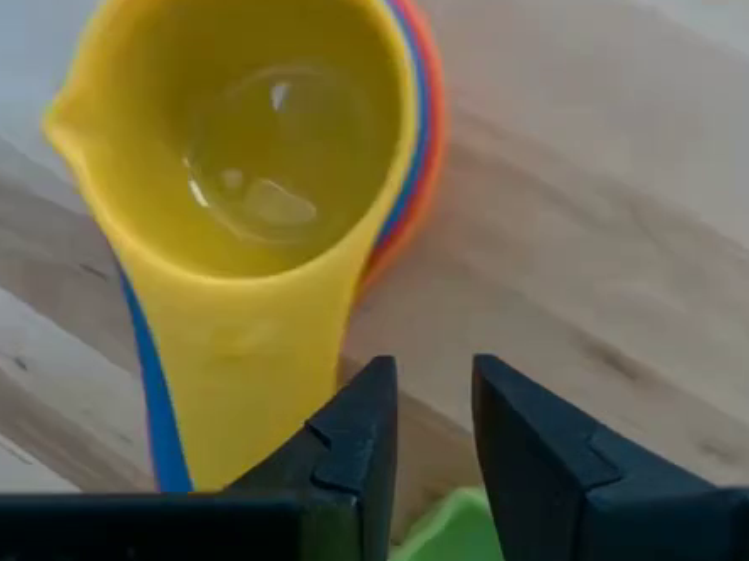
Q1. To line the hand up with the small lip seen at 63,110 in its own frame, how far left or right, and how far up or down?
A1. Left 3 in, then up 2 in.

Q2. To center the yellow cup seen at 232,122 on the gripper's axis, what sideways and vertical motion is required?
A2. Left 2 in, then up 2 in.

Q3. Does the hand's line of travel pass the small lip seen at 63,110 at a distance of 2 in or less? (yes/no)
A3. No.

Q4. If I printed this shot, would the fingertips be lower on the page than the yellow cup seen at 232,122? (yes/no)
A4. Yes.

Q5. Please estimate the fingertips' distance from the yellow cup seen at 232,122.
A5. ~4 in.

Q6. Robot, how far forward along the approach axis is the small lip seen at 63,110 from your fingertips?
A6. ~1 in.

